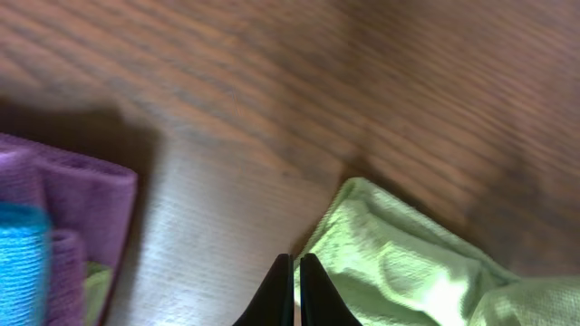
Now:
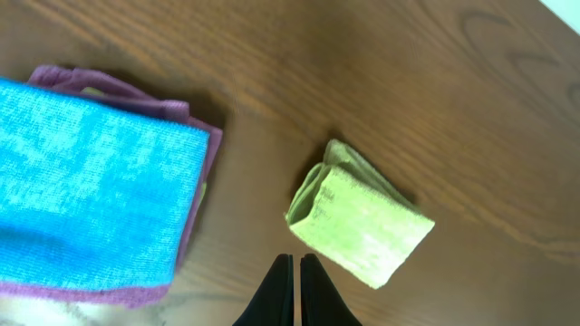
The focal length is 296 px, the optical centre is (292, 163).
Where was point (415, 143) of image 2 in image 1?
[482, 160]
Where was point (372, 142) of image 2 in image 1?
[407, 165]
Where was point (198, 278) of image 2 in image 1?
out of view
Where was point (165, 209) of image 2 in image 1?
out of view
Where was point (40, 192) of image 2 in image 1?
out of view
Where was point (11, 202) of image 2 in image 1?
out of view
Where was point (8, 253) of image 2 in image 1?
out of view
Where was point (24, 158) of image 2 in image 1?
out of view
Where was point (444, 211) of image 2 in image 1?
[526, 262]
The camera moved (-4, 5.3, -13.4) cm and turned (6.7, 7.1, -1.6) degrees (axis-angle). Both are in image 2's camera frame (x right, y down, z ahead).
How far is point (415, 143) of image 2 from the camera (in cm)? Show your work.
Same point in image 1: (482, 160)
Lens distortion: small
With the camera's turn undone = (482, 160) rotated by (-6.7, -7.1, 1.6) degrees = (434, 198)
Shift in y = 198 - 143 = 55 px
Pixels from centre = 198 - 163 = 35 px
Depth = (focal length * move down - pixels from centre * move ahead) / shift = (296 * 5.3 - 35 * (-13.4)) / 55 = (1568.8 - (-469)) / 55 = 2037.8 / 55 = 37.1 cm
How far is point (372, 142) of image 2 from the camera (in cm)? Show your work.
Same point in image 1: (407, 165)
Lens distortion: small
With the camera's turn undone = (407, 165) rotated by (-6.7, -7.1, 1.6) degrees = (367, 202)
Shift in y = 202 - 142 = 60 px
Pixels from centre = 202 - 163 = 39 px
Depth = (focal length * move down - pixels from centre * move ahead) / shift = (296 * 5.3 - 39 * (-13.4)) / 60 = (1568.8 - (-522.6)) / 60 = 2091.4 / 60 = 34.9 cm
